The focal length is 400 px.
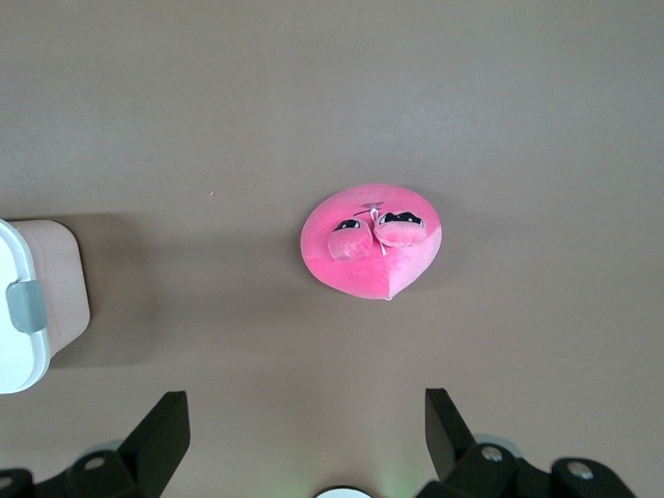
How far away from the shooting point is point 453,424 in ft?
0.396

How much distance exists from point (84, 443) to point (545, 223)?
2.835 ft

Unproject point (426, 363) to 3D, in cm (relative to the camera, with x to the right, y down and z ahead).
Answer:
(15.1, 18.5, 65.5)

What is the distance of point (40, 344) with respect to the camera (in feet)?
1.660

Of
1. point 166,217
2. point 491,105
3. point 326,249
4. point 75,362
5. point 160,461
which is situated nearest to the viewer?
point 160,461

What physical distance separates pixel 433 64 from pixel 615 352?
1.749 feet

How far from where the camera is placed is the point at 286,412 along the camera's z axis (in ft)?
2.237

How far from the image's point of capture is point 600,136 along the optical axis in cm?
57.7

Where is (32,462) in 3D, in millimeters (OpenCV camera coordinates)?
(-546, 383, 722)

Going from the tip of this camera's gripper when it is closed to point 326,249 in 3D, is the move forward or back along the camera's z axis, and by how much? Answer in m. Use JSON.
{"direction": "forward", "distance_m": 0.334}

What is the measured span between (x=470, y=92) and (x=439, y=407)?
0.542m

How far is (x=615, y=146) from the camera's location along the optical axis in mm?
579

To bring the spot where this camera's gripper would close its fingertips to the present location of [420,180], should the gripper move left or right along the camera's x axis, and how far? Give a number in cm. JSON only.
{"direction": "right", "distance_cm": 13.9}

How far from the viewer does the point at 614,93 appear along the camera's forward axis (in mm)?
565

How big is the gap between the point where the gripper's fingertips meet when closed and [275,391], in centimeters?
54.9

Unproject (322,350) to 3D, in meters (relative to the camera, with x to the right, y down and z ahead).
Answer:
(-0.020, 0.163, 0.658)

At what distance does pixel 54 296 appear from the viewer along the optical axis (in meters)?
0.544

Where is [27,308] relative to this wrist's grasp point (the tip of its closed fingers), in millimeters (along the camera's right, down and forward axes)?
(-363, 11, 321)

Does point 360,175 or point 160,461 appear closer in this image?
point 160,461

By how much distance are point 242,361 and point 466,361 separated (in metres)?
0.368

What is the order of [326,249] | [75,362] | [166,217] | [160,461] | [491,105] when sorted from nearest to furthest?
[160,461]
[326,249]
[491,105]
[166,217]
[75,362]

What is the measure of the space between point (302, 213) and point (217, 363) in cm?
29.2

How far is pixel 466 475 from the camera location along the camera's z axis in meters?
0.096

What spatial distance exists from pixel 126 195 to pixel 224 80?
23.4cm

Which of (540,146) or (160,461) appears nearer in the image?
(160,461)

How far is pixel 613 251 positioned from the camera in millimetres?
608
